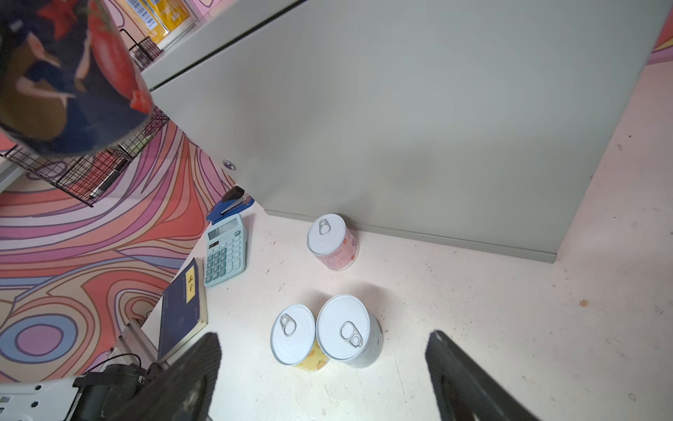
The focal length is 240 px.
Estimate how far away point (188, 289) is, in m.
0.572
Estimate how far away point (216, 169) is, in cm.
79.7
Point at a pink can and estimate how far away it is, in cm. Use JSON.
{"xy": [330, 240], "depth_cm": 38.9}
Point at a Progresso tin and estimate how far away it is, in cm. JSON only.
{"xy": [349, 335], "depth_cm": 29.4}
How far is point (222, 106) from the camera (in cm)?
31.6
